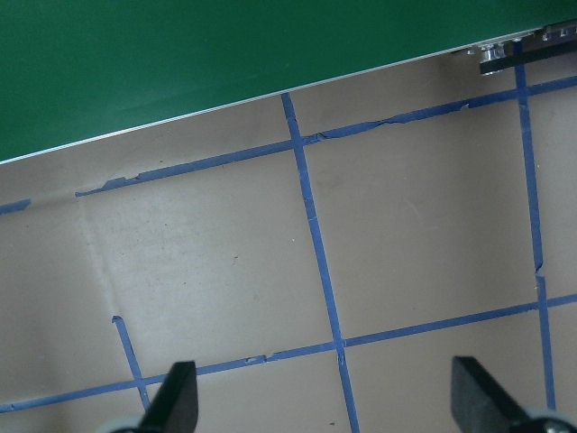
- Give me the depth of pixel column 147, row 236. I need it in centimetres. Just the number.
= 46.9
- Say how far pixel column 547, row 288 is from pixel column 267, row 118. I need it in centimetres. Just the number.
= 36.9
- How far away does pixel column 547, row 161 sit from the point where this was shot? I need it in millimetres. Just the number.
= 446
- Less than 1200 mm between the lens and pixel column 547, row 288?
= yep
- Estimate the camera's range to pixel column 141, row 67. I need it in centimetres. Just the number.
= 36.2
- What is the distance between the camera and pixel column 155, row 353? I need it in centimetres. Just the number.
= 49.9
